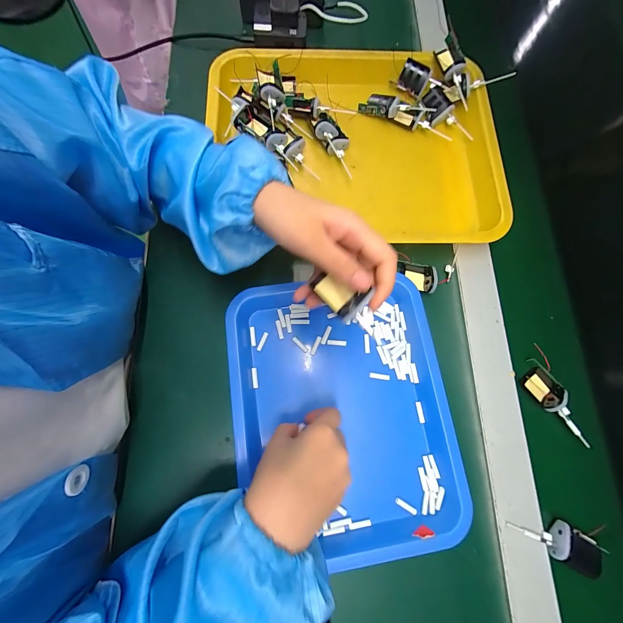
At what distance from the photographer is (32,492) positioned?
171mm

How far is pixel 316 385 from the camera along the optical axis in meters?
0.322

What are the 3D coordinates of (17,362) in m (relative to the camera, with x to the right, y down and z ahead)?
(-0.167, 0.029, 0.160)

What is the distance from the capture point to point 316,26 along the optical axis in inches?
18.08

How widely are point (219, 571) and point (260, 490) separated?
48 mm

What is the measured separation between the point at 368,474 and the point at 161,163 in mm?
361

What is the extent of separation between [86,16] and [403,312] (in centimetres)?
97.8

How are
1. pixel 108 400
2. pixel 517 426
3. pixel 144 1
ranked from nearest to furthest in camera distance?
pixel 108 400 < pixel 517 426 < pixel 144 1

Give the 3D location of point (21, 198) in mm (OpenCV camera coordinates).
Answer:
(-196, -76, 190)

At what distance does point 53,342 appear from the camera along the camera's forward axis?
0.620 ft

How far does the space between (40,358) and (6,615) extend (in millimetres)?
165

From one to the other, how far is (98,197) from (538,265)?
923 mm

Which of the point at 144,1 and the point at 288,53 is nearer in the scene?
the point at 288,53

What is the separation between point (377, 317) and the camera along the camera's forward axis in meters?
0.339

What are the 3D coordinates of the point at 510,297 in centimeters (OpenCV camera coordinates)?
(54.7, -3.9, 77.2)

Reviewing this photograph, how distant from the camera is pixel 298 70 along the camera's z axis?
1.322 feet

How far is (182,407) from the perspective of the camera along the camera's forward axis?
0.315 m

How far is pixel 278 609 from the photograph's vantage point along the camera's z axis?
0.540 ft

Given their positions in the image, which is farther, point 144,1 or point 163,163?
point 144,1

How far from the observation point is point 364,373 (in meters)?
0.327

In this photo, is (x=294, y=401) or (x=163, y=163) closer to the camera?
(x=163, y=163)

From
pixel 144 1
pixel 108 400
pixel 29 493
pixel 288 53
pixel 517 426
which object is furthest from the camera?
pixel 144 1

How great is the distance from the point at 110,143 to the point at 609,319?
0.986 metres
